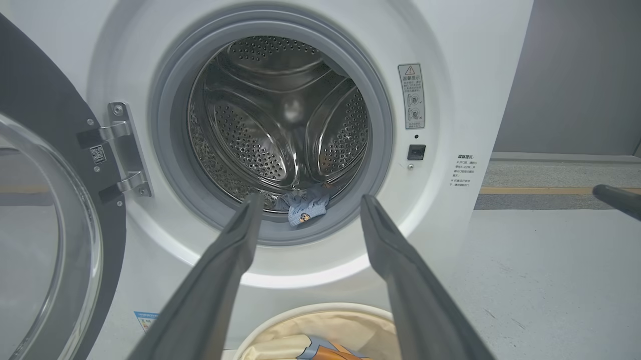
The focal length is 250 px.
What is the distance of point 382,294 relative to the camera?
1.447ft

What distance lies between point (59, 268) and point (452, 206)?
49.1 centimetres

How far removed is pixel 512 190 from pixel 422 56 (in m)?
1.14

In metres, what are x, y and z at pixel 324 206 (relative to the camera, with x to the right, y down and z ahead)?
(0.010, 0.055, 0.423)

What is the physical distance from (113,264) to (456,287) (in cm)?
82.2

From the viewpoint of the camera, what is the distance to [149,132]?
33.4 cm

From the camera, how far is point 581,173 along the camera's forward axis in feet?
4.01

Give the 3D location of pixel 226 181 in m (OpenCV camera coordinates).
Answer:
(-0.163, 0.013, 0.437)

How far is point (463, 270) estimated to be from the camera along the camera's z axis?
787 millimetres

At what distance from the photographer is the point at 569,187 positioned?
112.2 cm

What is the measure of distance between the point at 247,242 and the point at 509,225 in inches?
49.01

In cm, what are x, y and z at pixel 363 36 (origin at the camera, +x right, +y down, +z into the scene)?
(5.2, -16.1, 28.2)

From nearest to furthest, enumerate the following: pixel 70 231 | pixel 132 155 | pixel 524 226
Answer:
pixel 70 231, pixel 132 155, pixel 524 226

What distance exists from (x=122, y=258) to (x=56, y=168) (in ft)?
0.56

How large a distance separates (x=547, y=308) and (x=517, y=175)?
0.74 m

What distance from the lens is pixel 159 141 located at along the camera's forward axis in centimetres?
34.0

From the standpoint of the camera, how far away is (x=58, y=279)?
249mm

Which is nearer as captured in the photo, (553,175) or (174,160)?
(174,160)

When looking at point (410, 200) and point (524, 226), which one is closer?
point (410, 200)

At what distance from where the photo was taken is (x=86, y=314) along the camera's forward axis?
22.4 centimetres

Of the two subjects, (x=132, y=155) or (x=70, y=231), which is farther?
(x=132, y=155)

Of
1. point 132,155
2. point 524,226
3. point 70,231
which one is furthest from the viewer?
point 524,226

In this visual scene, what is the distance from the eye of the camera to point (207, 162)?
423 mm
